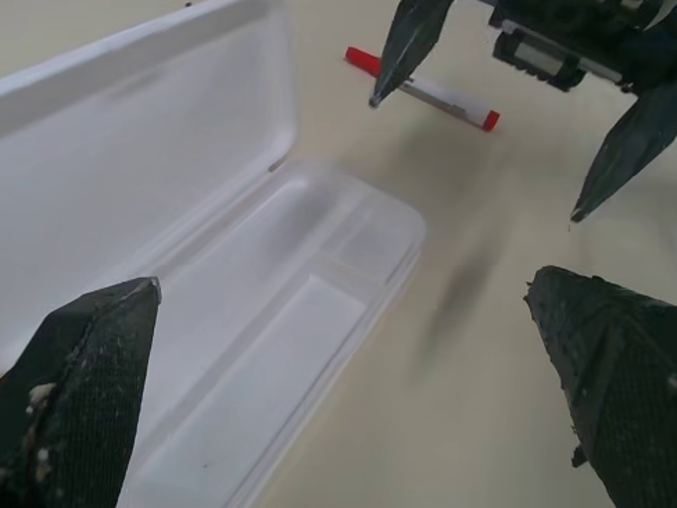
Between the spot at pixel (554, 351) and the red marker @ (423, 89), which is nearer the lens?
The spot at pixel (554, 351), it seems.

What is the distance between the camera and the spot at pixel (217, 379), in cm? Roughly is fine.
Estimated at 22 cm.

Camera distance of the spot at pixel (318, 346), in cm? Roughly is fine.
It's 24 cm away.

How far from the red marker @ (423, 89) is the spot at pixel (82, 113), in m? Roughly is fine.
Roughly 0.29 m.

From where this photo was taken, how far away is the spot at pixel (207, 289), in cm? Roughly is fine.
I'd estimate 24 cm.

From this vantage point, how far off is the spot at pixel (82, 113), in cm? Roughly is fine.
I'd estimate 19 cm.

